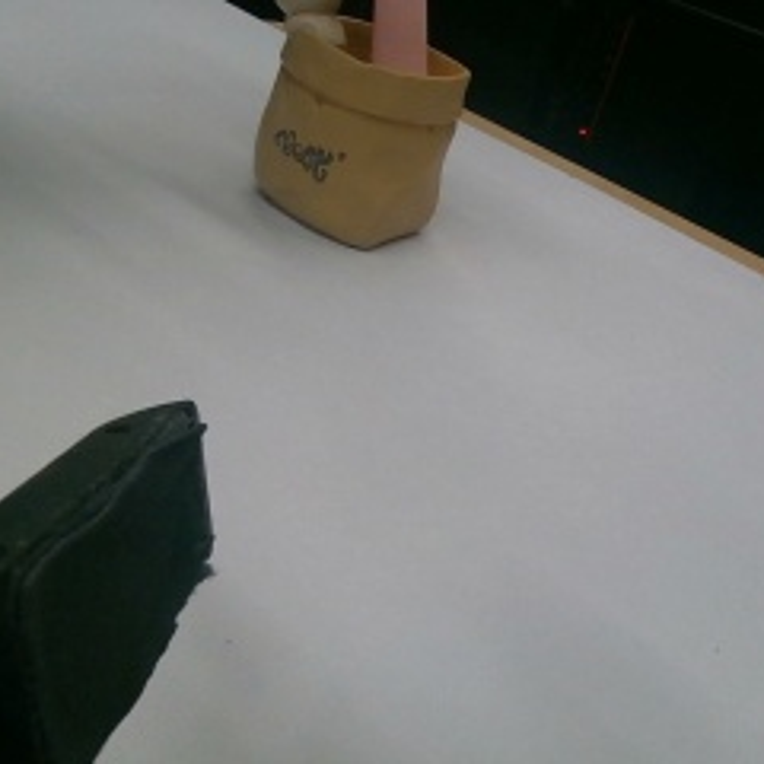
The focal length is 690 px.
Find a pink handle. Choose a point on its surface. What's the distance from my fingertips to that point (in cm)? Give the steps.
Where the fingertips would meet: at (518, 422), depth ≈ 11.2 cm
Pink handle: at (399, 36), depth ≈ 28.5 cm
Ahead = object depth - fingertip depth = 28.5 - 11.2 = 17.3 cm
Right of the fingertips ≈ -3.5 cm
Down from the fingertips ≈ -14.9 cm
Total distance = sqrt(ahead^2 + right^2 + down^2) = sqrt(17.3^2 + (-3.5)^2 + (-14.9)^2) = 23.1 cm
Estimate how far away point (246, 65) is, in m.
0.48
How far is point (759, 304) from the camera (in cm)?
38.3
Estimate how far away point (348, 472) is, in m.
0.20
